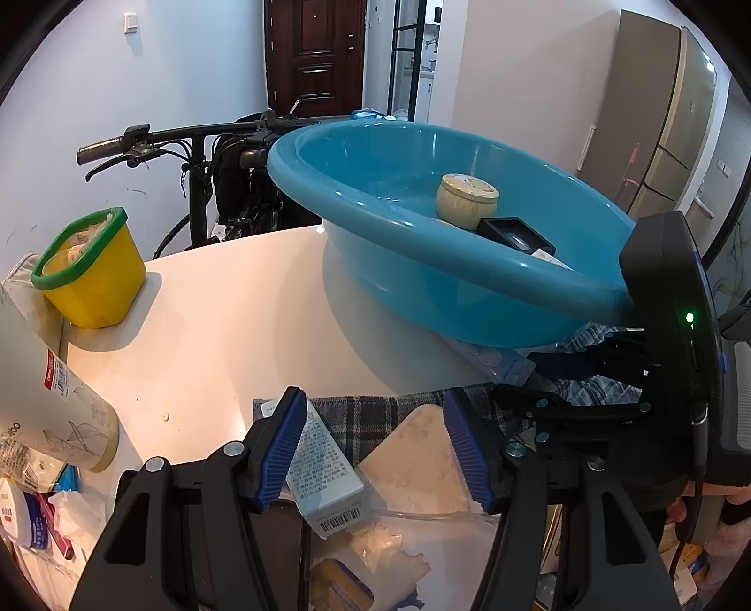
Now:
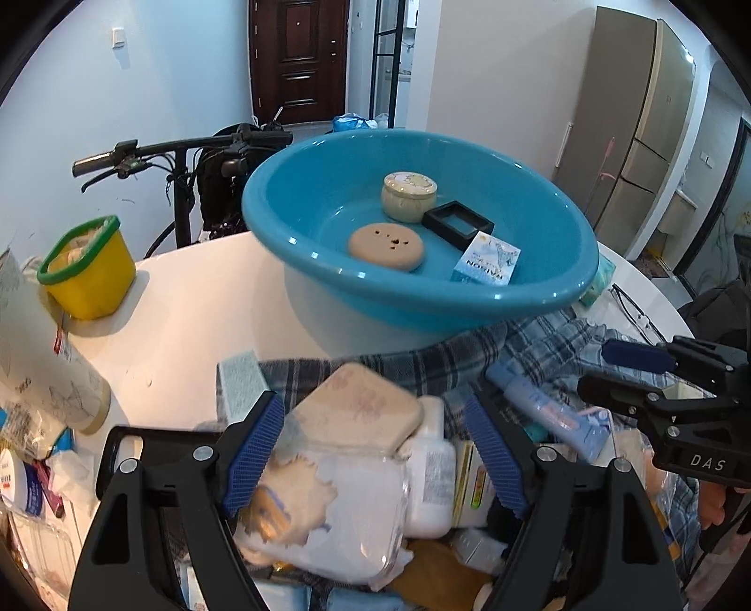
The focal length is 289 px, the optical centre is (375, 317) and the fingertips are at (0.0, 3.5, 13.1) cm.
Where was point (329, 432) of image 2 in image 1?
[411, 493]
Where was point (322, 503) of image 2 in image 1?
[411, 578]
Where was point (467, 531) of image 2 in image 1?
[542, 575]
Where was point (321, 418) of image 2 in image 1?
[398, 476]
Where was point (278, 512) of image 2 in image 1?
[354, 586]
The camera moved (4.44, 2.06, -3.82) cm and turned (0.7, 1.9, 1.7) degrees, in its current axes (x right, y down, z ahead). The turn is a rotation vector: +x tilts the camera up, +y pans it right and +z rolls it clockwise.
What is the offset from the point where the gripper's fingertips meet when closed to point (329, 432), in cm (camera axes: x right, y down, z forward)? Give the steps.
In image 1: (411, 493)
Lens distortion: too large to triangulate
Estimated depth ≈ 16.2 cm
Right of the camera ≈ -2.7 cm
Down from the camera ≈ 6.9 cm
From the fingertips = (right, down, depth) − fingertips = (-2.7, 6.9, 16.2) − (0.0, 3.5, 13.1) = (-2.7, 3.4, 3.1) cm
Between the fingers? no
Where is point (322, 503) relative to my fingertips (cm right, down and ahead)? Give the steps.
In image 1: (411, 578)
Lens distortion: too large to triangulate
Estimated depth ≈ 12.6 cm
Right of the camera ≈ -2.8 cm
Down from the camera ≈ 9.7 cm
From the fingertips = (right, down, depth) − fingertips = (-2.8, 9.7, 12.6) − (0.0, 3.5, 13.1) = (-2.8, 6.2, -0.5) cm
Between the fingers? no
